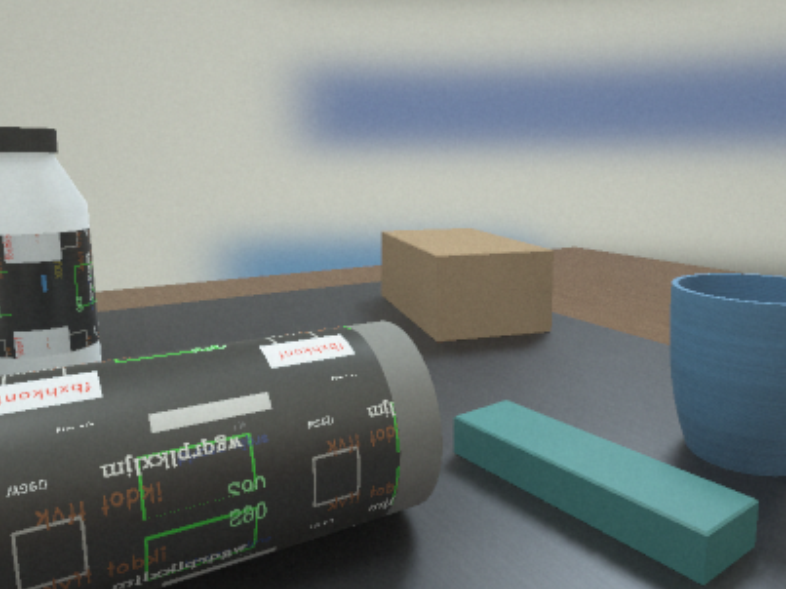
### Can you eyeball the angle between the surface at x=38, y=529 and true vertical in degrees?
9 degrees

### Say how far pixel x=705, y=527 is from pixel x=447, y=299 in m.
0.26 m

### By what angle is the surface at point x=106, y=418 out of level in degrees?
40 degrees

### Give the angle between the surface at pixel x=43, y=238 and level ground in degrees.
89 degrees

